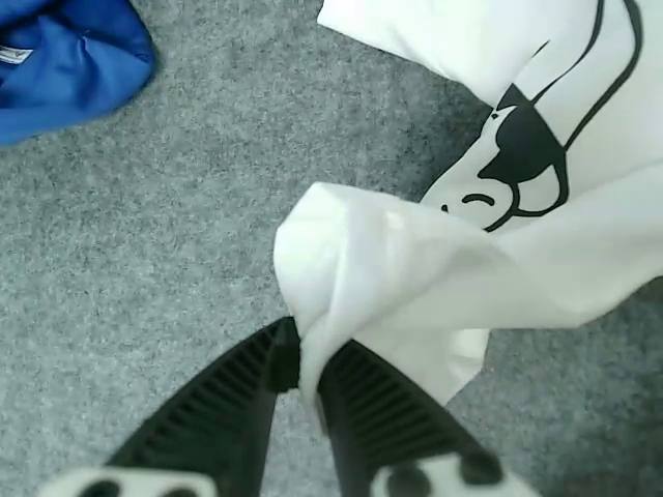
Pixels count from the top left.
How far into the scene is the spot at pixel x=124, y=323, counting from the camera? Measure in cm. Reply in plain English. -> The spot at pixel x=124, y=323 appears at a camera distance of 21.3 centimeters.
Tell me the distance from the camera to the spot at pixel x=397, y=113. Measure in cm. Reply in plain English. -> The distance between the lens and the spot at pixel x=397, y=113 is 18.4 centimeters.
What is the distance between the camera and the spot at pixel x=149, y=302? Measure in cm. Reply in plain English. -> The picture puts the spot at pixel x=149, y=302 at a depth of 20.9 centimeters.
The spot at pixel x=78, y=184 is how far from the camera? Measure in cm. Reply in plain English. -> Seen from the camera, the spot at pixel x=78, y=184 lies at a depth of 20.5 centimeters.
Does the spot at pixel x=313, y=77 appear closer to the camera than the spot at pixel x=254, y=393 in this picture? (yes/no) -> No.
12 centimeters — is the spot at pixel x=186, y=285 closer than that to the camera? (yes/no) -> No.
